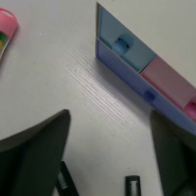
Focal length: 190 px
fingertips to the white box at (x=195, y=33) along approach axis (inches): 3.4
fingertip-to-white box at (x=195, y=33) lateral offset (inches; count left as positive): -3.3
